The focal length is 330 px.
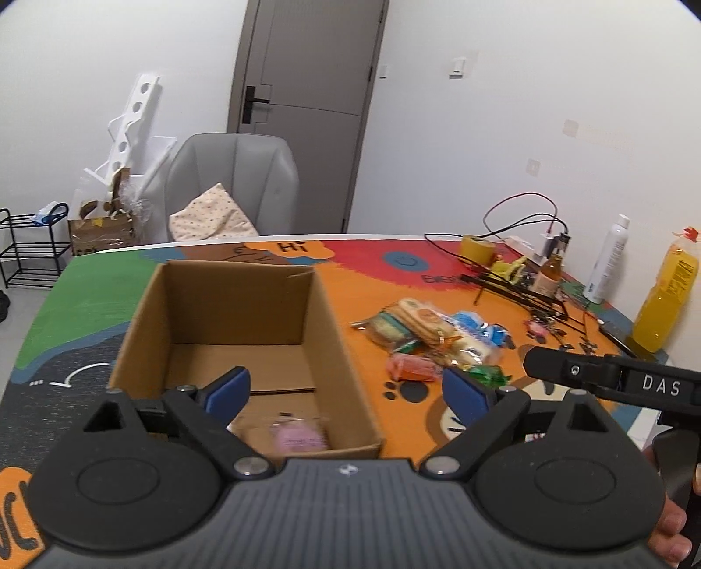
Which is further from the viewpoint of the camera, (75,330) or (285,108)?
(285,108)

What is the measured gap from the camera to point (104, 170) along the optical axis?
1.377 metres

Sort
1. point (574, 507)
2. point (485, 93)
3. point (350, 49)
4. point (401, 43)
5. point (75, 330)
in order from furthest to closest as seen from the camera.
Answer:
point (350, 49) > point (401, 43) > point (485, 93) > point (75, 330) > point (574, 507)

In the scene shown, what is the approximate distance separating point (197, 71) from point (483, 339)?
6.514 feet

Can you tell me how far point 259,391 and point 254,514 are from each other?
26.5 centimetres

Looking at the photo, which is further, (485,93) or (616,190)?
(485,93)

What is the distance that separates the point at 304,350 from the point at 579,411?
0.301 metres

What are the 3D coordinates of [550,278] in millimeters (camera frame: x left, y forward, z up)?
(-422, 586, 31)

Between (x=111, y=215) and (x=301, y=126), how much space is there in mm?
1264

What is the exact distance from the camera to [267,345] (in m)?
0.355

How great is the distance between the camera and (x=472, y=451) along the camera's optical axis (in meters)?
0.064

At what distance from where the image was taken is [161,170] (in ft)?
5.041

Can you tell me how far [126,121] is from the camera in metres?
1.321

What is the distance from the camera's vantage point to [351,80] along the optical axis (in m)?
1.795

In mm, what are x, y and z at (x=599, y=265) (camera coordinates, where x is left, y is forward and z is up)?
(-636, 644, 70)

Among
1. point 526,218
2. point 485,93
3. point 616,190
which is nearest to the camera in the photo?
point 616,190

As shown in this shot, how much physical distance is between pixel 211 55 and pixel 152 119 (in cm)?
51.2

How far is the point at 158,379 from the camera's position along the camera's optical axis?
0.250m

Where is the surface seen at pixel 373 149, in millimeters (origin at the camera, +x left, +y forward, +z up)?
(-167, 1920, 904)

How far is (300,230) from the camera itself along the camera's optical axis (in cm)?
224.6

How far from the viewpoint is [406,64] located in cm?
149.2

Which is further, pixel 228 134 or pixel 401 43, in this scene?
pixel 401 43

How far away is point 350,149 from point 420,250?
161.3 centimetres
